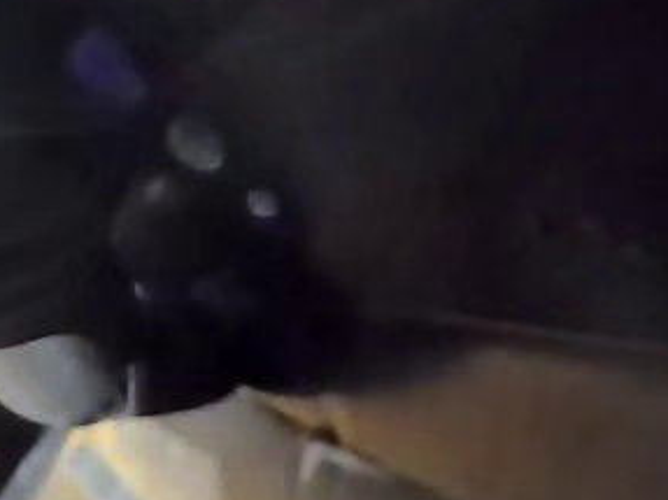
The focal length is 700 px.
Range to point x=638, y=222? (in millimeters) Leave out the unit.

61

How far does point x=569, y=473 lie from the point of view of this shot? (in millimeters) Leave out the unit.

60

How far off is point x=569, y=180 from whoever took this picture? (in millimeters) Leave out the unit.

63

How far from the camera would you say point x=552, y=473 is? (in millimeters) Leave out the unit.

61

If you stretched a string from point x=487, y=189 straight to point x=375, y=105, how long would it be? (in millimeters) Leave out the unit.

13

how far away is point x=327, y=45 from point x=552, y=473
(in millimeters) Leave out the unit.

43

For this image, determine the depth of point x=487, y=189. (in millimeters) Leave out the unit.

68

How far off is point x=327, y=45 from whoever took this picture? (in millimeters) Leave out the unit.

67

